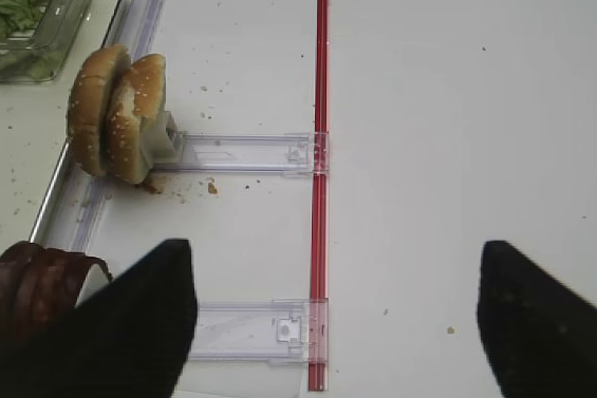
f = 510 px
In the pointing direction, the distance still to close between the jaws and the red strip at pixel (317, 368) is 0.141 metres.
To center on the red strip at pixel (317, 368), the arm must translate left.
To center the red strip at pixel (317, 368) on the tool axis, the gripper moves 0.011 metres to the left and 0.171 metres down.
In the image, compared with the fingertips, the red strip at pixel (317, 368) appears lower.
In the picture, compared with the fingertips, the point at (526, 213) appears higher.
